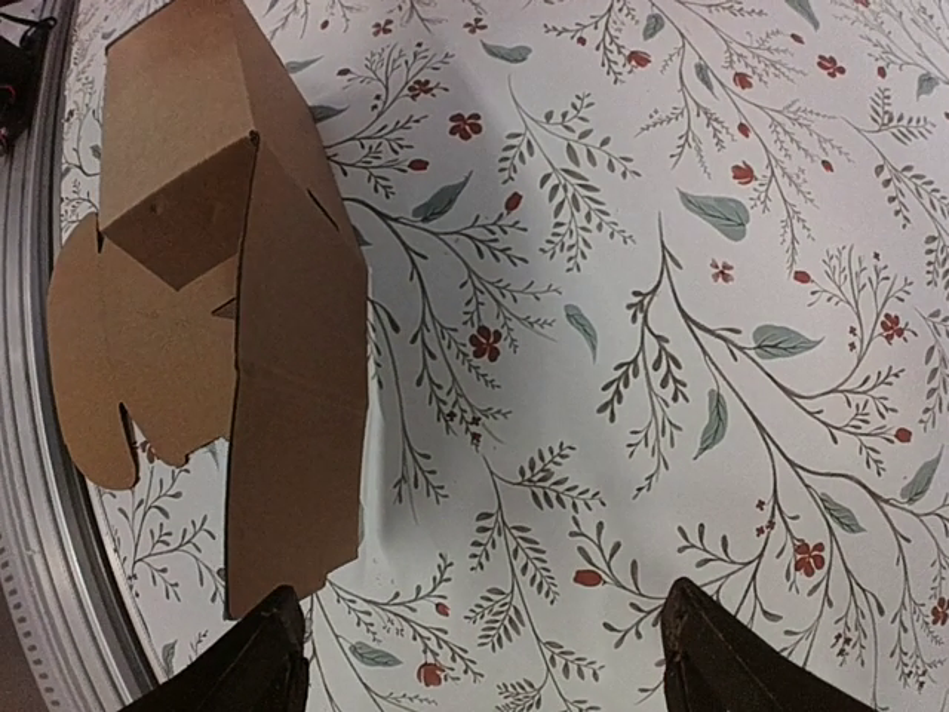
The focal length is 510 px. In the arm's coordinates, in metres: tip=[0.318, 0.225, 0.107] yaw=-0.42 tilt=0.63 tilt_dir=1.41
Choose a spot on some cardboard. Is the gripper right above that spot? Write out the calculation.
Cardboard: at (205, 315)
Spot straight below the gripper: (528, 532)
Offset right in the image ≈ -0.156 m
Offset up in the image ≈ 0.097 m
Image right, in the arm's axes = (cos(yaw), sin(yaw)) = (cos(-0.42), sin(-0.42)) = (0.913, -0.408)
Image up, in the arm's axes = (-sin(yaw), cos(yaw)) = (0.408, 0.913)
Move = offset right × image right + offset up × image up = -0.156 × (0.913, -0.408) + 0.097 × (0.408, 0.913) = (-0.103, 0.152) m
New position = tip + move = (0.318, 0.225) + (-0.103, 0.152) = (0.215, 0.377) m
Distance to move = √((-0.103)² + 0.152²) = 0.184 m
Lined up (within 0.02 m)? 0.184 ≥ 0.02, so no
